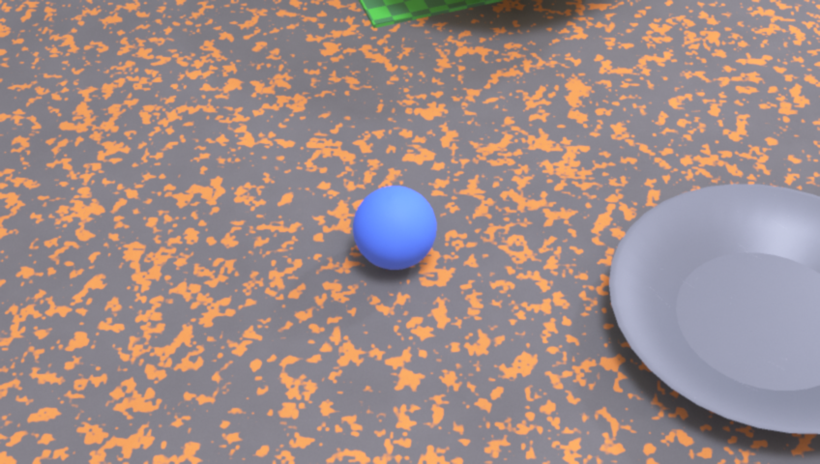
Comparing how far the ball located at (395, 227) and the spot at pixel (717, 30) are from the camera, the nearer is the ball located at (395, 227).
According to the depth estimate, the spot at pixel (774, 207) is 55.8cm from the camera.
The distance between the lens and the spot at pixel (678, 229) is 55.1cm.
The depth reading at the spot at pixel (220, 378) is 51.0cm.
